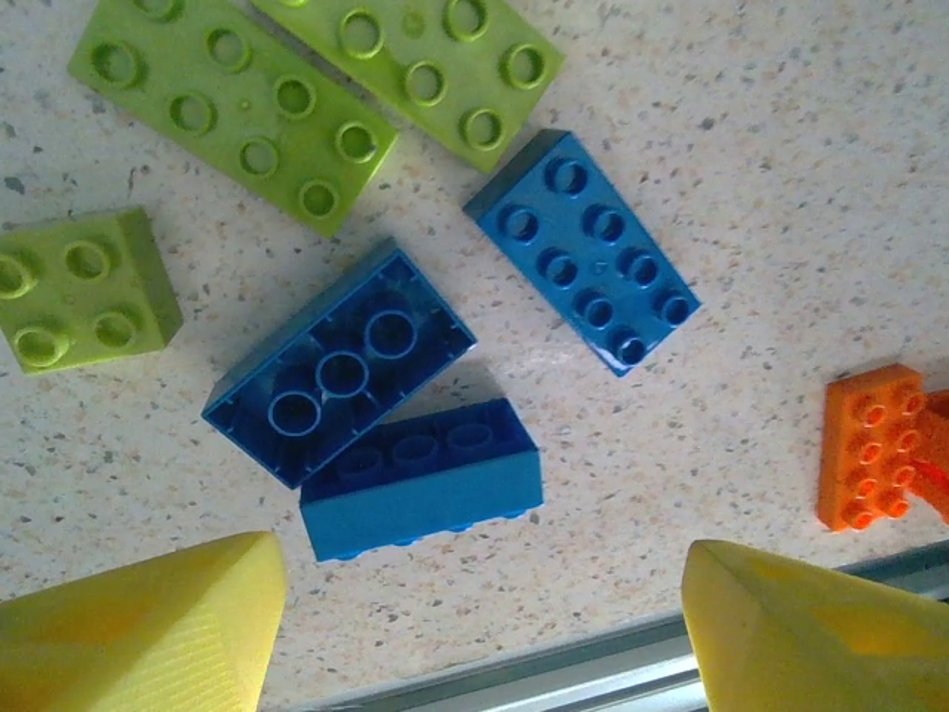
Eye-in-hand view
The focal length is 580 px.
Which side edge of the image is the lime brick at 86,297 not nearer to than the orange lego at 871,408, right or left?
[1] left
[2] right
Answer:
2
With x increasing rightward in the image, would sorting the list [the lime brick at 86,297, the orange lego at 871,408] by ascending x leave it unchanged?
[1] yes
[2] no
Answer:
1
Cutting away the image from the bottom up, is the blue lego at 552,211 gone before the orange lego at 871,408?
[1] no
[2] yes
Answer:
1
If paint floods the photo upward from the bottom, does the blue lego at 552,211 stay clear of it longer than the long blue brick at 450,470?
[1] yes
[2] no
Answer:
1
